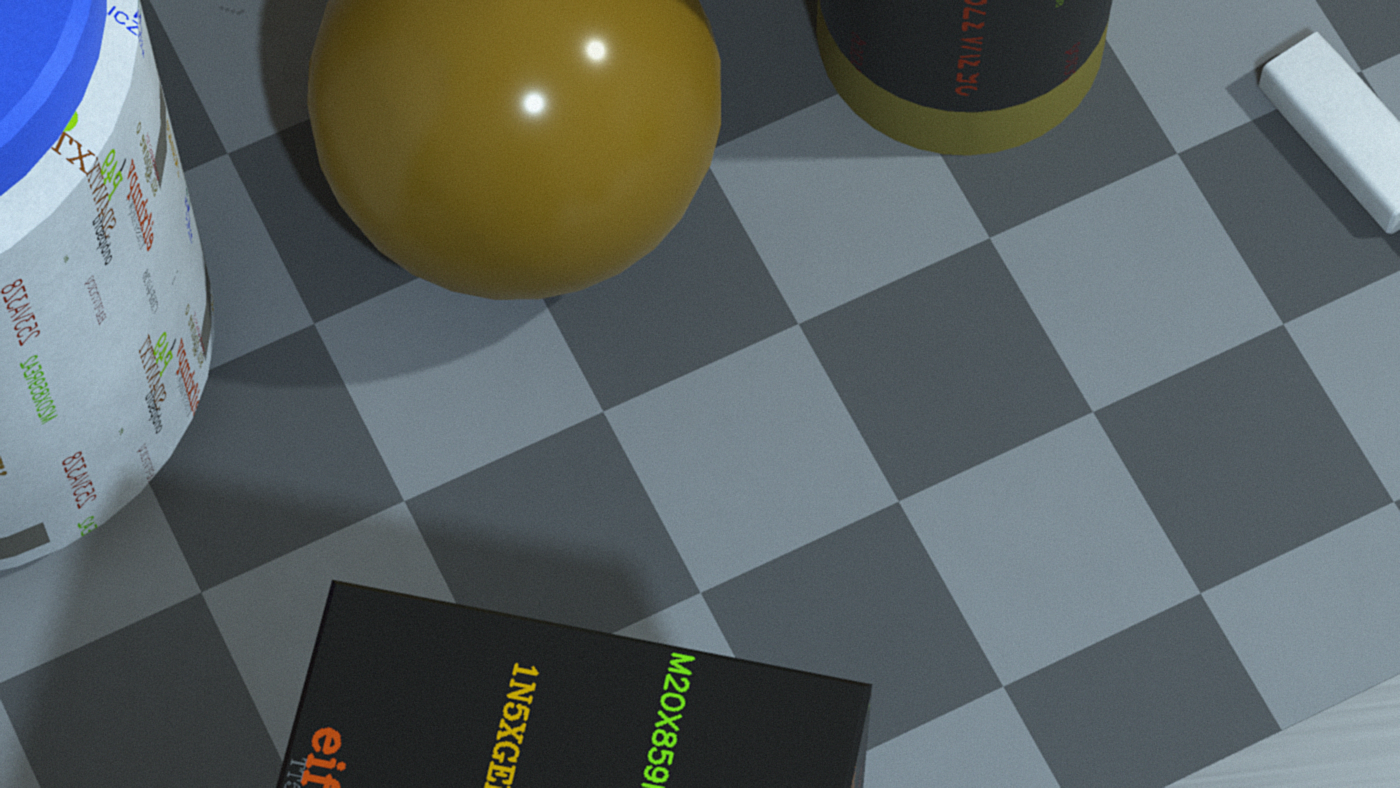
Q: Need the closer of the point at <1365, 555> and the point at <471, 615> to the camera.
A: the point at <471, 615>
Q: how far away is the ball at pixel <515, 133> from the camera in this shot
(Unit: centimeters)
A: ~63 cm
Q: Where along the depth axis is the point at <66, 197>, counting from the camera? (Unit: centimeters)
A: ~57 cm
Q: Check whether the distance from the camera to the point at <281, 750> exceeds 30 cm.
A: yes
Q: Give the 3D distance separating the ball at pixel <515, 133> and the point at <281, 750>. (Unit: centimeters)
A: ~11 cm
Q: Estimate the distance that separates the point at <1138, 630> and the point at <121, 161>. (Unit: centimeters)
A: ~18 cm
